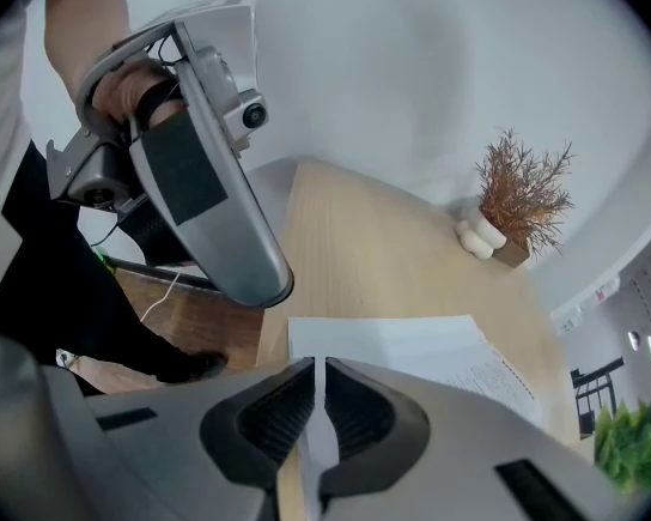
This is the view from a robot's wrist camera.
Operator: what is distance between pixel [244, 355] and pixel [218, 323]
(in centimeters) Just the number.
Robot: 19.4
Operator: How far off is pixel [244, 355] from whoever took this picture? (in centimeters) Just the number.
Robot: 71.0
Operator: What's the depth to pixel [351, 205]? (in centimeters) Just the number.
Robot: 29.5
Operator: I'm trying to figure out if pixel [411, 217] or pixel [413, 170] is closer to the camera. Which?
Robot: pixel [411, 217]
